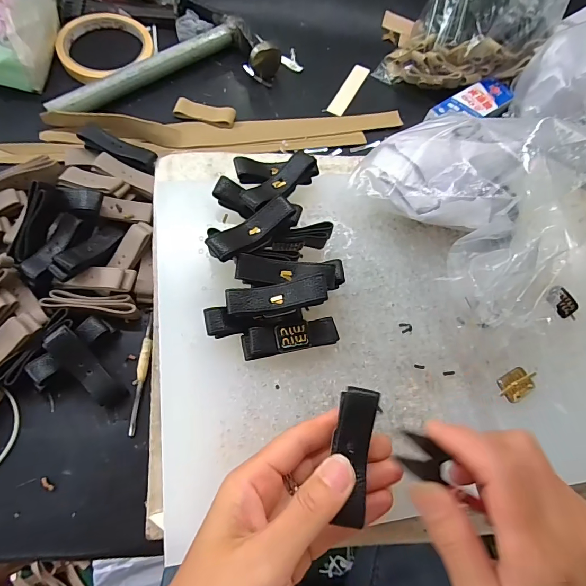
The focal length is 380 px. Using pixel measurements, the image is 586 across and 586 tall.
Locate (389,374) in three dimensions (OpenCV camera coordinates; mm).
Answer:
(67, 57, 268)

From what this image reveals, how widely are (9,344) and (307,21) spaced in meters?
0.461

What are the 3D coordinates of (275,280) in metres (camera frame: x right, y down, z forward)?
(-0.012, -0.008, 0.256)

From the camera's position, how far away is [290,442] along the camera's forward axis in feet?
0.660

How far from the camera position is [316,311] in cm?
27.6

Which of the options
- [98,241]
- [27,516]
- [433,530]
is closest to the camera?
[433,530]

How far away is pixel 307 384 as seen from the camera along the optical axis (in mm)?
258

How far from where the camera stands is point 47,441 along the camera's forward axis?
26.2 cm

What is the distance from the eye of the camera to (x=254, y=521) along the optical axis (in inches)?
6.96

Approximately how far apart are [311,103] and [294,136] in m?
0.056

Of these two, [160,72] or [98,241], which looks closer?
[98,241]

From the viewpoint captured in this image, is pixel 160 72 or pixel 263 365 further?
pixel 160 72

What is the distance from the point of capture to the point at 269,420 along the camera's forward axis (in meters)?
0.246

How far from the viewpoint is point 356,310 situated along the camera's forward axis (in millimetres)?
282

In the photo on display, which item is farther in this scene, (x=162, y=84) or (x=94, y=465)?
(x=162, y=84)

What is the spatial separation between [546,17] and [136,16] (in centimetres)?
43.8

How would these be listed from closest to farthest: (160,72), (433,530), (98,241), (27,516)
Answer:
(433,530), (27,516), (98,241), (160,72)

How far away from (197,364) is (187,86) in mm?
308

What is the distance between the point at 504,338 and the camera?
0.901 ft

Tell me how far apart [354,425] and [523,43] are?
451 mm

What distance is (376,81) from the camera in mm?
439

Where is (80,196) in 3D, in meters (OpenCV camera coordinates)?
(-0.165, -0.075, 0.296)

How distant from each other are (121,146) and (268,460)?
288 mm
